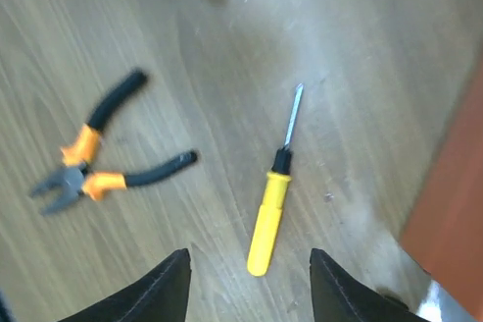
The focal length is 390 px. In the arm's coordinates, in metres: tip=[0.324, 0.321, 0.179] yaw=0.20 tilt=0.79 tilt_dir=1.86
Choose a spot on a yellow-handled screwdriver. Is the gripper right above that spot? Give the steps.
Yellow-handled screwdriver: at (270, 220)
Where the gripper would land: (274, 216)
Gap right in the image ≈ -0.003 m
Gap up in the image ≈ -0.003 m
Image right, in the arm's axes = (cos(yaw), sin(yaw)) = (cos(0.20), sin(0.20)) = (0.980, 0.199)
Image up, in the arm's axes = (-sin(yaw), cos(yaw)) = (-0.199, 0.980)
Move = gap right × image right + gap up × image up = -0.003 × (0.980, 0.199) + (-0.003) × (-0.199, 0.980) = (-0.002, -0.004) m
Target = tip + move = (0.324, 0.321) + (-0.002, -0.004) = (0.322, 0.317) m
Length of the move = √((-0.002)² + (-0.004)²) = 0.004 m
Lined up (within 0.02 m)? 0.004 < 0.02, so yes
